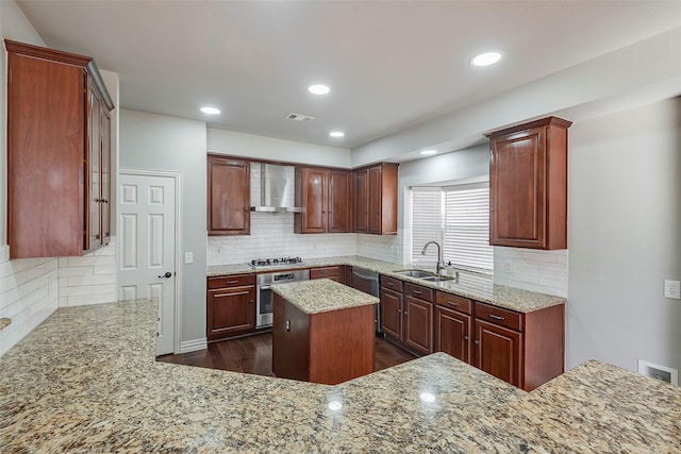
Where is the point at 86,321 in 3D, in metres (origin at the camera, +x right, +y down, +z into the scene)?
(-1.59, 0.59, 1.99)

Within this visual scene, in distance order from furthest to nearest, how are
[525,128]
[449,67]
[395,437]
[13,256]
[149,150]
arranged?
[149,150] → [525,128] → [449,67] → [13,256] → [395,437]

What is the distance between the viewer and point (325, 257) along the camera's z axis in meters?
5.28

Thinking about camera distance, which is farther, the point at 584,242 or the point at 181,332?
the point at 181,332

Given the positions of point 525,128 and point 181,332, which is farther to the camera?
point 181,332

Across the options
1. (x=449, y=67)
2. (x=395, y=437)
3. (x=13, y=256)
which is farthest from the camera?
(x=449, y=67)

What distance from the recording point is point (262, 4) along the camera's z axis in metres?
1.62

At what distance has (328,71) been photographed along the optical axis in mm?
2344

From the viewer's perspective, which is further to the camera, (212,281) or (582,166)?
(212,281)

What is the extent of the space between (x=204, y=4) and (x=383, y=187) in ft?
10.5

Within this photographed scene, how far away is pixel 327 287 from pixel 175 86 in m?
2.12

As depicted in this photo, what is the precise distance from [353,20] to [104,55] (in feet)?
5.59

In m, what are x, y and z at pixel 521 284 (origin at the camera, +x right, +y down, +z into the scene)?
(1.74, 0.55, 3.06)

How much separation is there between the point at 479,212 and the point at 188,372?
11.3 ft

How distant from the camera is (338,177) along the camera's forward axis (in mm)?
4996

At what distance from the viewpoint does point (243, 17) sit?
1720mm

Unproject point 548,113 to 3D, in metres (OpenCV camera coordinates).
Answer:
(1.55, -0.85, 2.38)

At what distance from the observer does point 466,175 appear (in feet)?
12.1

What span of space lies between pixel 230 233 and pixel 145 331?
2325mm

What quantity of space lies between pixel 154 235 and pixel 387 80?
284cm

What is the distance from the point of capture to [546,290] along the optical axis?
2855mm

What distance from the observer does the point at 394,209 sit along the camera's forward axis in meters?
4.62

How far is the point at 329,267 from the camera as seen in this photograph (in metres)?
4.63
